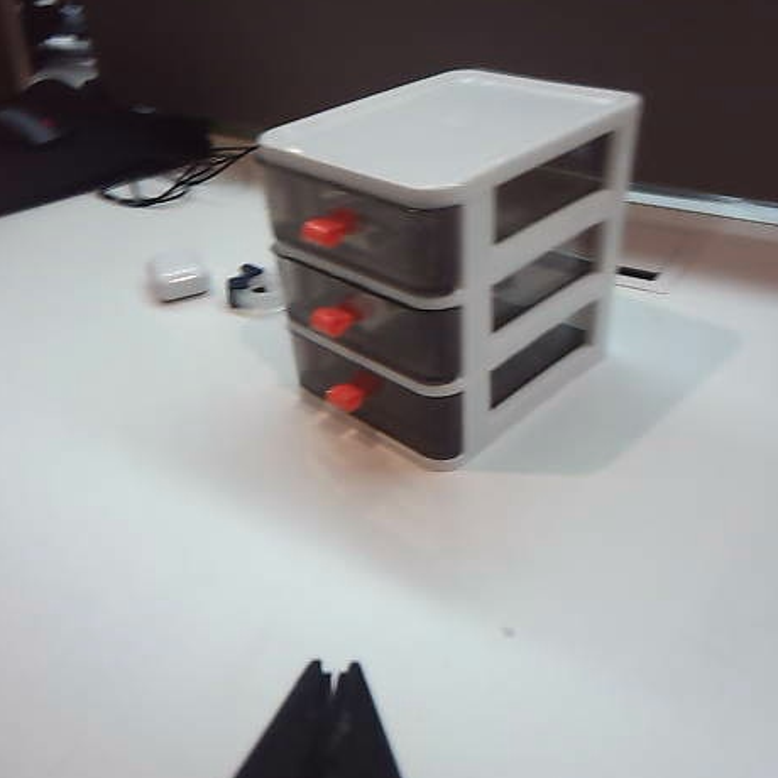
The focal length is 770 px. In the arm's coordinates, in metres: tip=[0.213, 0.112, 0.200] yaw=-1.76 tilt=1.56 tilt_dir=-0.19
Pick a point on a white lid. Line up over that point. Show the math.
White lid: pixel (435, 139)
Spot straight below the gripper: below the image
Error right in the image ≈ 0.014 m
Error up in the image ≈ 0.319 m
Image right, in the arm's axes = (cos(yaw), sin(yaw)) = (cos(-1.76), sin(-1.76)) = (-0.188, -0.982)
Image up, in the arm's axes = (-sin(yaw), cos(yaw)) = (0.982, -0.188)
Move = error right × image right + error up × image up = 0.014 × (-0.188, -0.982) + 0.319 × (0.982, -0.188) = (0.311, -0.074) m
New position = tip + move = (0.213, 0.112) + (0.311, -0.074) = (0.524, 0.038) m
Length of the move = √(0.311² + (-0.074)²) = 0.320 m
Lined up to begin with (within 0.02 m)? 0.320 ≥ 0.02, so no
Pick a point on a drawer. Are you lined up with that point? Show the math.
Drawer: pixel (427, 423)
Spot straight below the gripper: below the image
Error right in the image ≈ 0.008 m
Error up in the image ≈ 0.262 m
Image right, in the arm's axes = (cos(yaw), sin(yaw)) = (cos(-1.76), sin(-1.76)) = (-0.188, -0.982)
Image up, in the arm's axes = (-sin(yaw), cos(yaw)) = (0.982, -0.188)
Move = error right × image right + error up × image up = 0.008 × (-0.188, -0.982) + 0.262 × (0.982, -0.188) = (0.256, -0.057) m
New position = tip + move = (0.213, 0.112) + (0.256, -0.057) = (0.469, 0.055) m
Length of the move = √(0.256² + (-0.057)²) = 0.262 m
Lined up (within 0.02 m)? 0.262 ≥ 0.02, so no
